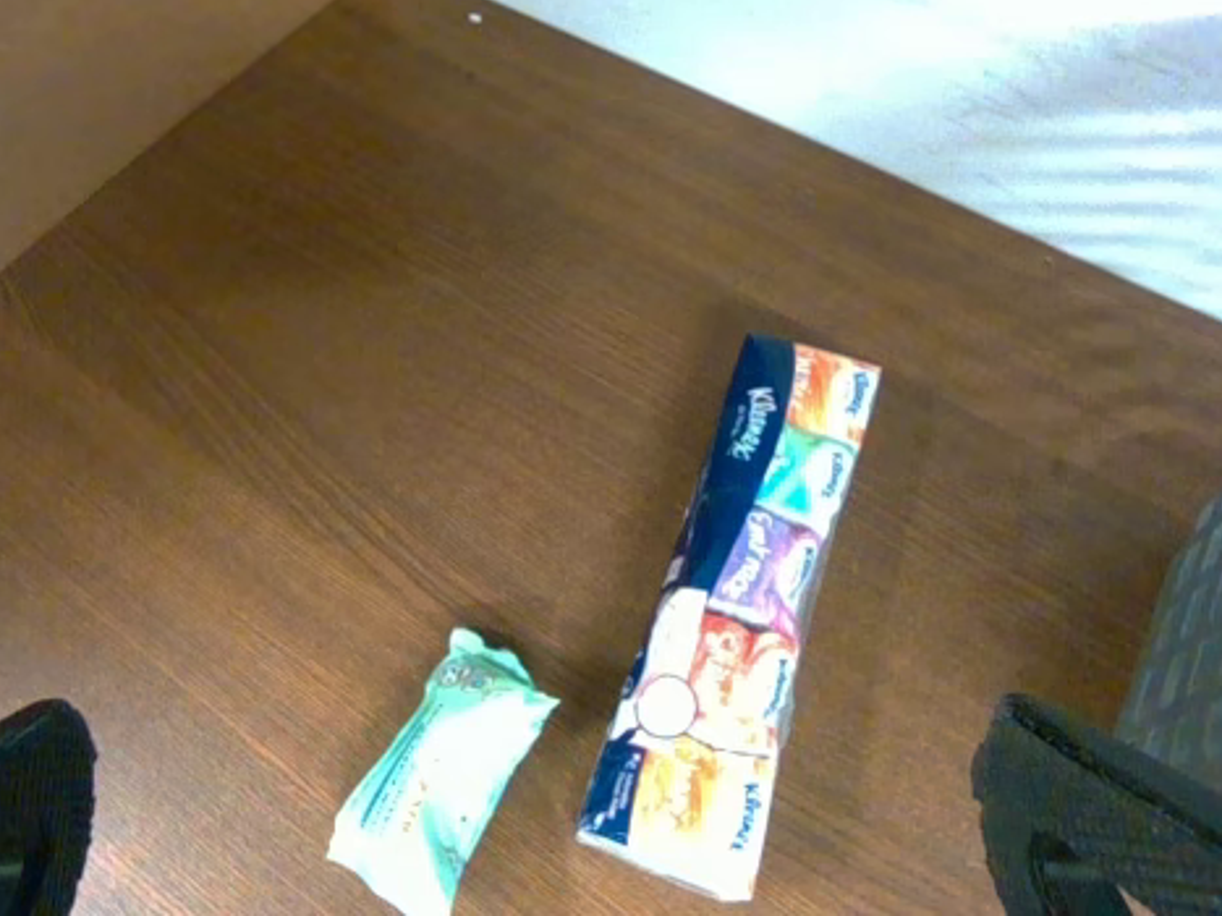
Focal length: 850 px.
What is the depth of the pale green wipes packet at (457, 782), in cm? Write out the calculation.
Real span ≈ 5.5 cm
Edges: (393, 747), (496, 804)
Span in pixels = √((496 - 393)² + (804 - 747)²) = 118 px
Distance from the camera = focal length × real span / span in pixels = 850 × 5.5 / 118 = 39.6 cm
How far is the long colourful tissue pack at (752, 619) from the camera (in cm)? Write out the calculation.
Real span ≈ 6.5 cm
Edges: (661, 597), (803, 632)
Span in pixels = √((803 - 661)² + (632 - 597)²) = 146 px
Distance from the camera = focal length × real span / span in pixels = 850 × 6.5 / 146 = 37.8 cm
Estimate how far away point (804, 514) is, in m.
0.404
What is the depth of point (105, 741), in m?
0.087
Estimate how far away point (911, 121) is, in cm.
54.9
